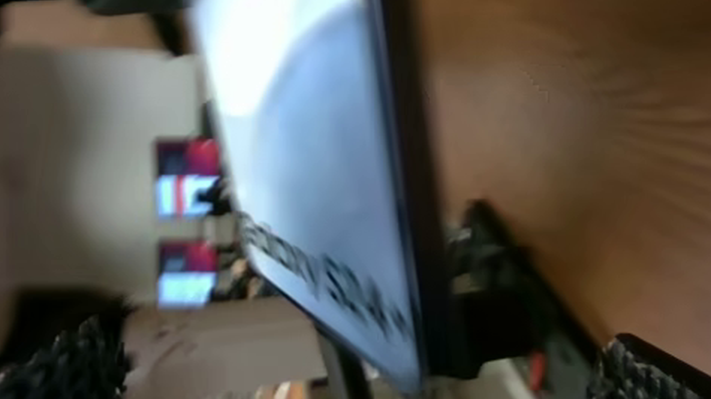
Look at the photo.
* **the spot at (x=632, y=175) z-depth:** 0.36 meters.
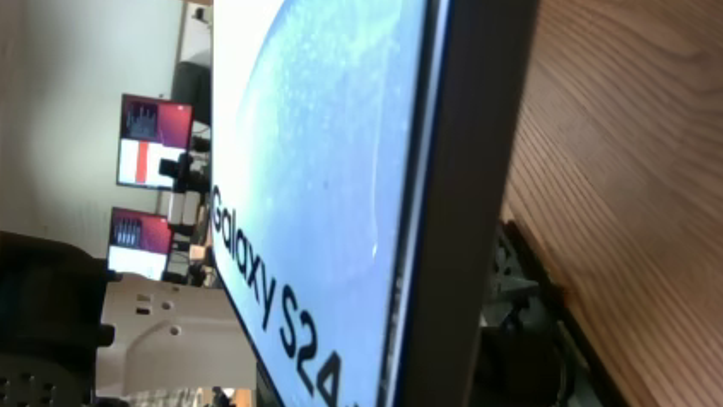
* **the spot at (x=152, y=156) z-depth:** 2.96 meters.
